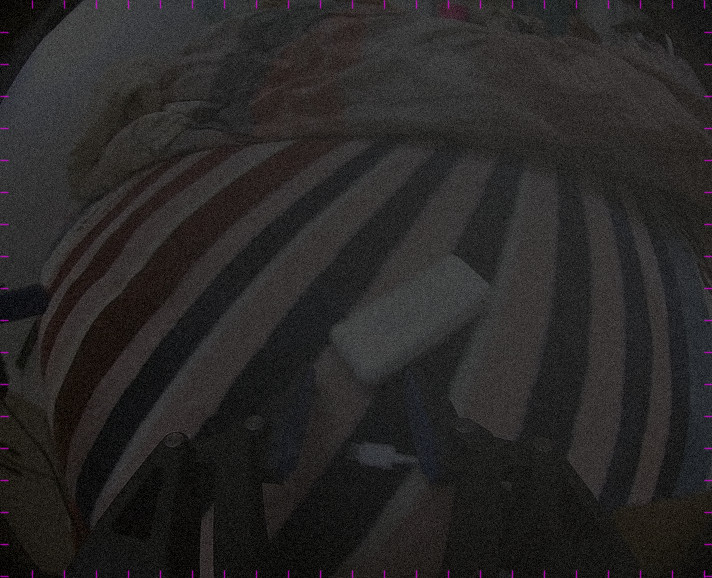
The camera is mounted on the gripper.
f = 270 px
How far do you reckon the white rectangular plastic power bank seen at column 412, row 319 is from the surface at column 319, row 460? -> 8.0 cm
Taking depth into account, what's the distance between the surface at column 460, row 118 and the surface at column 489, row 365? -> 24.7 cm
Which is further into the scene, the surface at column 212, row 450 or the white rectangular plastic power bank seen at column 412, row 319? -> the white rectangular plastic power bank seen at column 412, row 319
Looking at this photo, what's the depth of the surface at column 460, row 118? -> 22.2 cm
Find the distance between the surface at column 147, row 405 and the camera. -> 12.7 cm
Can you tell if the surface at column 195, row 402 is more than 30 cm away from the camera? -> no
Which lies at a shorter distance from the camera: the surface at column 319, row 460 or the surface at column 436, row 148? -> the surface at column 319, row 460
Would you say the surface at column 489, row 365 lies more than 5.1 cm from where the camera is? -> yes
